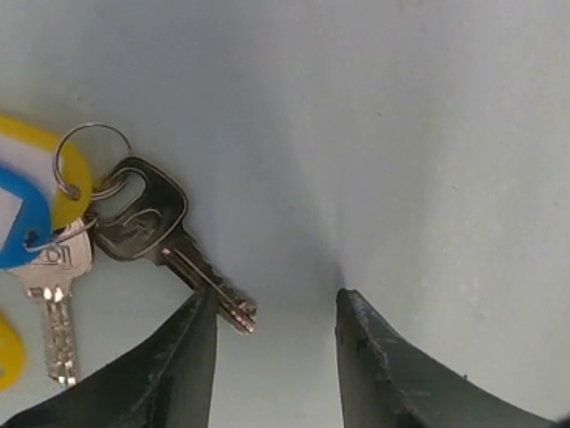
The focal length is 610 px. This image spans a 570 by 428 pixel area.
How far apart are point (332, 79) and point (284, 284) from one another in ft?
0.17

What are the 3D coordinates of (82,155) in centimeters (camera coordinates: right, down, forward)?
(-4.6, -1.3, 13.9)

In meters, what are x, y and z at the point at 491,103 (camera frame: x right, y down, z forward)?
(0.048, -0.026, 0.142)

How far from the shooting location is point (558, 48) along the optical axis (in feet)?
0.46

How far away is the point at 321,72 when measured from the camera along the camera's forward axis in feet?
0.45

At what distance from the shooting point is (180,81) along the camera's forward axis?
0.445 feet

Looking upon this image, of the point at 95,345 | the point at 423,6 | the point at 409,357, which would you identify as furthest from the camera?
the point at 95,345

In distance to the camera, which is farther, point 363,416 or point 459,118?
point 459,118

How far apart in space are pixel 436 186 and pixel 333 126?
29 millimetres

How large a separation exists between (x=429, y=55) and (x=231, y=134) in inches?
1.90

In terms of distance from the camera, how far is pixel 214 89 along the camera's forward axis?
137 mm

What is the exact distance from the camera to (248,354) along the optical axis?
0.16 metres

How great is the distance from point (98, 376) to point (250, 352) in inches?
2.76

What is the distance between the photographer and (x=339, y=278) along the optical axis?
154 mm

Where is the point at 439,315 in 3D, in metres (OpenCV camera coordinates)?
(0.041, 0.027, 0.159)

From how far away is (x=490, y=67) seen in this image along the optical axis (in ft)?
0.46

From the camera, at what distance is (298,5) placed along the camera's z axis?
13.2 centimetres

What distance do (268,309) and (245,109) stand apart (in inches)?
2.02

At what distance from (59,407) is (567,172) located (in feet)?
0.41

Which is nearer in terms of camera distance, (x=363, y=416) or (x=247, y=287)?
(x=363, y=416)

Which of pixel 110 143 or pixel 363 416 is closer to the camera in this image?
pixel 363 416

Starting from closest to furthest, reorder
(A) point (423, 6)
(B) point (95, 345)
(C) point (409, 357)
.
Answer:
(C) point (409, 357) < (A) point (423, 6) < (B) point (95, 345)

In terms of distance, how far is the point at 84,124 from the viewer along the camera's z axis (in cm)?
13.7
